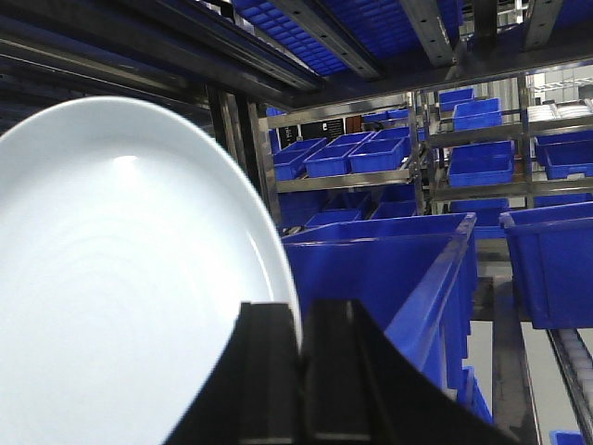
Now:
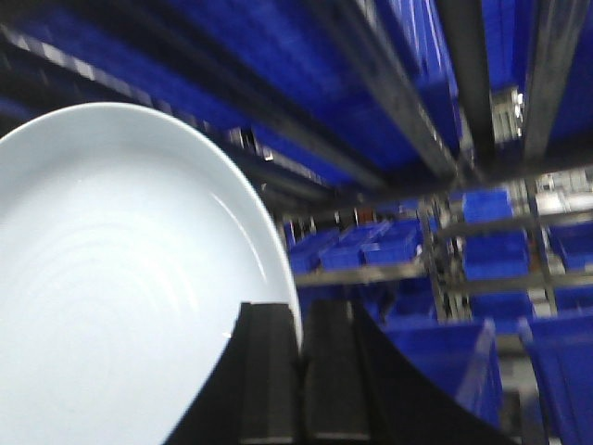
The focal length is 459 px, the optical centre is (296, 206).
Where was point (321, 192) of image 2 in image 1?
[307, 80]
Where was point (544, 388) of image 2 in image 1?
[520, 273]
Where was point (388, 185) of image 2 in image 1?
[380, 75]
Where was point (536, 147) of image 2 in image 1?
[539, 35]
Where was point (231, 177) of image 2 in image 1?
moved
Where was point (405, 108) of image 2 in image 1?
out of view
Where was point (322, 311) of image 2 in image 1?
on the gripper
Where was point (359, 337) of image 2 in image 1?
on the gripper
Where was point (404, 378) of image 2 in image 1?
on the gripper
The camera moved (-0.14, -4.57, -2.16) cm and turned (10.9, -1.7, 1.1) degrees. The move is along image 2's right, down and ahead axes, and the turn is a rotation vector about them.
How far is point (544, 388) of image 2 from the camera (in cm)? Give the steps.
Same point in image 1: (520, 273)
Lens distortion: small
With the camera's turn undone = (520, 273) rotated by (-10.9, 1.7, -1.1) degrees = (550, 363)
Shift in y = 363 - 388 = -25 px
Pixels from centre = 363 - 206 = 157 px
Depth = (focal length * move down - pixels from centre * move ahead) / shift = (459 * (-4.57) - 157 * (-2.16)) / (-25) = (-2097.63 - (-339.12)) / (-25) = -1758.51 / (-25) = 70.3 cm
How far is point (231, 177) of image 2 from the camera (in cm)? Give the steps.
Same point in image 1: it moved, so can't triangulate
Depth by eye ≈ 15.7 cm
